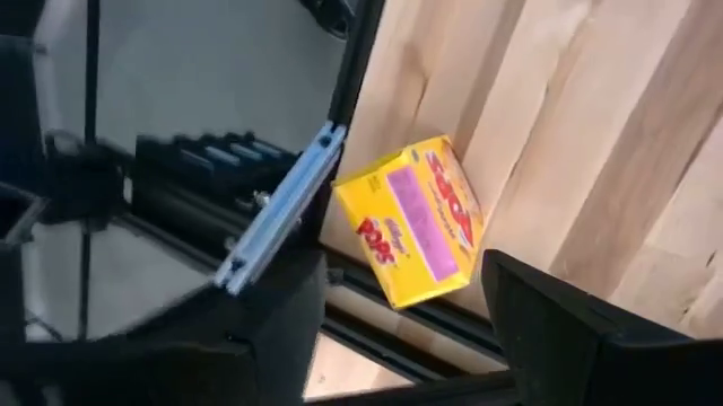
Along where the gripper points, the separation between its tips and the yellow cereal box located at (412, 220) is 60 mm.
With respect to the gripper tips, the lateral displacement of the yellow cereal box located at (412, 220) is 10 mm to the right.
